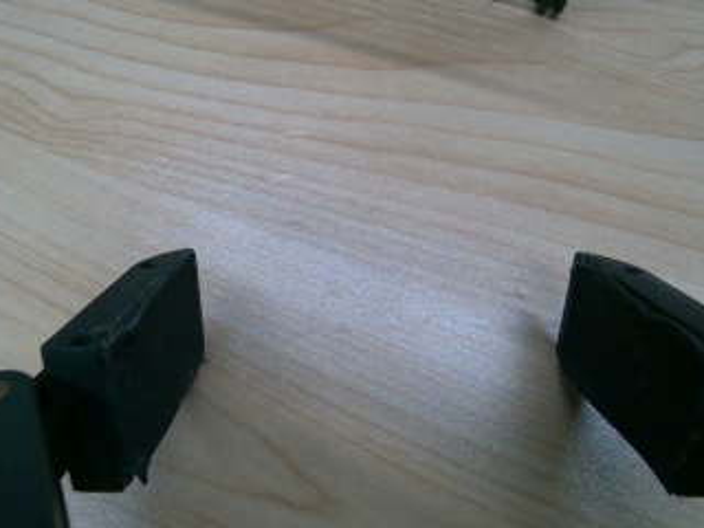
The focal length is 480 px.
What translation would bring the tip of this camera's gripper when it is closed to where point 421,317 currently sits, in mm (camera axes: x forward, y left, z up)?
(-6, -9, -5)

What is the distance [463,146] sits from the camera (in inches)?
5.08

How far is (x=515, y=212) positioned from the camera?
0.120 m

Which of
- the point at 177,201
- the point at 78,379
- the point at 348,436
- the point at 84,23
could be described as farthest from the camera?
the point at 84,23

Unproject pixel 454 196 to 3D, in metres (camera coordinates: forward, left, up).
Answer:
(0.121, -0.026, 0.017)

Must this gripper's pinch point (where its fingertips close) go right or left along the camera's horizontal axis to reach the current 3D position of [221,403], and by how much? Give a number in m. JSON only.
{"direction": "left", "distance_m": 0.033}

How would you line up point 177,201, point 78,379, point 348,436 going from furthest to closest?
1. point 177,201
2. point 348,436
3. point 78,379

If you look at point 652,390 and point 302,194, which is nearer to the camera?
point 652,390

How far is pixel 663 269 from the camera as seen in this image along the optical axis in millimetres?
113

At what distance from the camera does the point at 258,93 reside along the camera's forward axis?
0.447ft

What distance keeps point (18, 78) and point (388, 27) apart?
112mm

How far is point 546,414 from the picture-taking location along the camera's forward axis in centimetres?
9.7

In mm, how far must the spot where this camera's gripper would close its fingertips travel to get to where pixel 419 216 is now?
21

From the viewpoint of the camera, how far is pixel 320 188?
12.2 cm

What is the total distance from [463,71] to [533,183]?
4.3 cm

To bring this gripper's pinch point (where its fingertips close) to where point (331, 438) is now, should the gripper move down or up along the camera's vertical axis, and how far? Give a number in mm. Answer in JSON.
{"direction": "down", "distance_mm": 28}

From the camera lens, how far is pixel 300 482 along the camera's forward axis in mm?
90

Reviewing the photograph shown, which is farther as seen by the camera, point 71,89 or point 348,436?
point 71,89

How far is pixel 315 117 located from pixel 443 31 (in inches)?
2.11

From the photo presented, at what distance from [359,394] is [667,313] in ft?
0.185

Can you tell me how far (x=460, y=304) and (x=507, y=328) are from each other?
0.011m

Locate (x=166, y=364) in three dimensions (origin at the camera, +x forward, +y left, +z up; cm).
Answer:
(7.5, 2.9, -1.6)

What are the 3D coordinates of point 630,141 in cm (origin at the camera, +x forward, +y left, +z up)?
(13.1, -7.6, 3.3)

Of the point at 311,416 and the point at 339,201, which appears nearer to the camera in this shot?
the point at 311,416

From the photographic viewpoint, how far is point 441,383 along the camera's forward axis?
3.93 inches

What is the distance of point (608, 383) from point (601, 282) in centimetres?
1.6

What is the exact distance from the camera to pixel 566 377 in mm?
101
